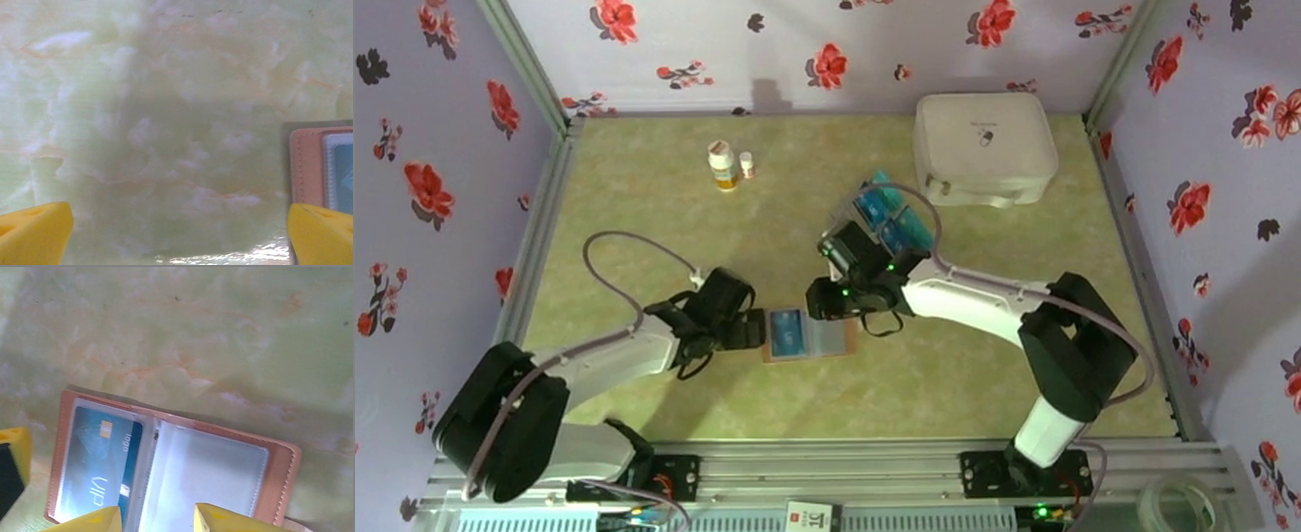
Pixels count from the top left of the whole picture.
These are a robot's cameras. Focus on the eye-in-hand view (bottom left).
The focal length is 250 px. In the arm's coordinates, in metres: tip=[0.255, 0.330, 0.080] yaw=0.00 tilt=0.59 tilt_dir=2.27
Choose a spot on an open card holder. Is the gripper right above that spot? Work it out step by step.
Open card holder: at (207, 476)
Going straight down, the gripper lands at: (197, 479)
Gap right in the picture ≈ 0.006 m
Gap up in the picture ≈ 0.002 m
Picture right, in the arm's axes = (cos(yaw), sin(yaw)) = (cos(0.00), sin(0.00)) = (1.000, 0.000)
Picture up, in the arm's axes = (-sin(yaw), cos(yaw)) = (0.000, 1.000)
Move = gap right × picture right + gap up × picture up = 0.006 × (1.000, 0.000) + 0.002 × (0.000, 1.000) = (0.006, 0.002) m
Target = tip + move = (0.255, 0.330) + (0.006, 0.002) = (0.261, 0.332) m
Length of the move = √(0.006² + 0.002²) = 0.006 m
Lined up (within 0.02 m)? 0.006 < 0.02, so yes
